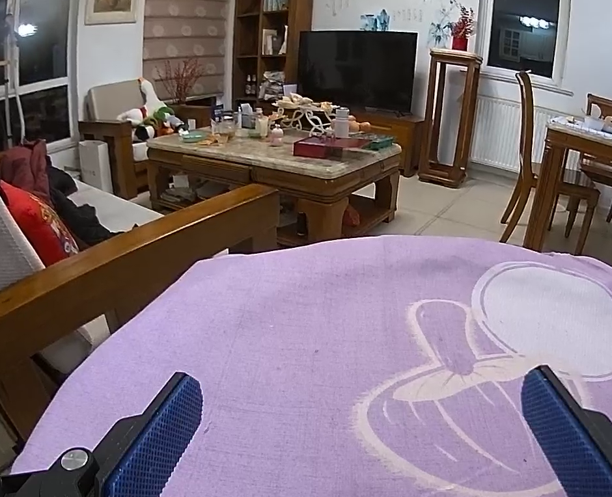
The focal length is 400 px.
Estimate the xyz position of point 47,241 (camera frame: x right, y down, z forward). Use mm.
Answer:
(-721, -27, 950)

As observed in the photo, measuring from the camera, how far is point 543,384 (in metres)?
0.092

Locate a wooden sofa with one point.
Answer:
(124, 250)

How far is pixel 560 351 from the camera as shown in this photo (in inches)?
12.62

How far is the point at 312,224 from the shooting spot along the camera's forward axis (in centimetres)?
199.9

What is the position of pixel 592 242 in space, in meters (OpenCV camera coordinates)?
(1.995, -0.060, 2.306)

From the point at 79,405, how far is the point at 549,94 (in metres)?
3.887

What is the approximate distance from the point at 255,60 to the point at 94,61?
190.7cm

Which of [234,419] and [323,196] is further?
[323,196]

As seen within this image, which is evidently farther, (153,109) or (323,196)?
(153,109)

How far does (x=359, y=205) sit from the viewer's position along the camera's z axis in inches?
98.21

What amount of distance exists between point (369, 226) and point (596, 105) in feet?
7.618

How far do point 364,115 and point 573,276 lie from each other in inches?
130.83

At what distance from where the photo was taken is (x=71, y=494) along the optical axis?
0.060 m

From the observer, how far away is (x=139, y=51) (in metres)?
3.399

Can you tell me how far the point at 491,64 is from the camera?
10.703 ft

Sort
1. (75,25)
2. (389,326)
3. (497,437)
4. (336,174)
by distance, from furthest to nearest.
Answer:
(75,25)
(336,174)
(389,326)
(497,437)

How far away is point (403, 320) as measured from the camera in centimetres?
38.2
